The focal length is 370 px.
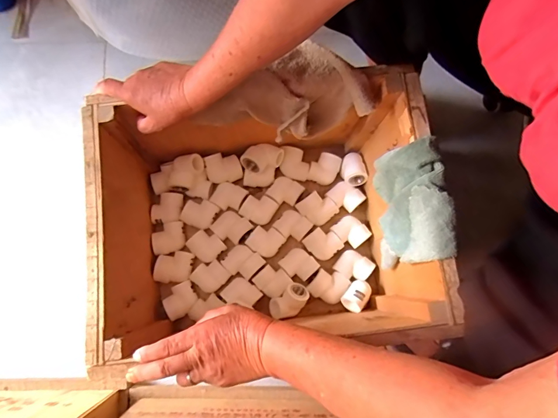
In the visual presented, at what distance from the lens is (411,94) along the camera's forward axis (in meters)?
0.484

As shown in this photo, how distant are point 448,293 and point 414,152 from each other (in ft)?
0.561

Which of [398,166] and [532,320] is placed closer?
[532,320]

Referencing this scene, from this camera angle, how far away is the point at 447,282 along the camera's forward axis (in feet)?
1.434

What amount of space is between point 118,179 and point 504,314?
0.467 m

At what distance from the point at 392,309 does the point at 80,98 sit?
74.4 cm

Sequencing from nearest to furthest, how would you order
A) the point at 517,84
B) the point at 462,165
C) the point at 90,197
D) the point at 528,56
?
1. the point at 528,56
2. the point at 517,84
3. the point at 90,197
4. the point at 462,165

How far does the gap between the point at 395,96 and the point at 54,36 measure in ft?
2.523

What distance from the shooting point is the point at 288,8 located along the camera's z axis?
0.305 m

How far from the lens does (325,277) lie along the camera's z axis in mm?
646

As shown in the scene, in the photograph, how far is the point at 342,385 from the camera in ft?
0.916

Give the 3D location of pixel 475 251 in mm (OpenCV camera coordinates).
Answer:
(378, 82, 733)

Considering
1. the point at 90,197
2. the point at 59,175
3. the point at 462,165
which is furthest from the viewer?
the point at 59,175

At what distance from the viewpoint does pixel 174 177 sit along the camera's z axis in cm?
62.5

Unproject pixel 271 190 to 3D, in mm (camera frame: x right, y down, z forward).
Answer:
(-15, -34, 683)

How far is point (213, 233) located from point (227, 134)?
182 millimetres

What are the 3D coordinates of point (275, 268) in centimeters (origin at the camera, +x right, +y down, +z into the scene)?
(-0.8, 10.8, 66.3)

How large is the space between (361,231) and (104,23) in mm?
597

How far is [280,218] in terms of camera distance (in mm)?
676

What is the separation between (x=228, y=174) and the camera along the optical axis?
67.6cm

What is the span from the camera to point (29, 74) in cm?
77.1

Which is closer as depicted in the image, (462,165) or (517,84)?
(517,84)

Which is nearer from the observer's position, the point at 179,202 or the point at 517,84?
the point at 517,84
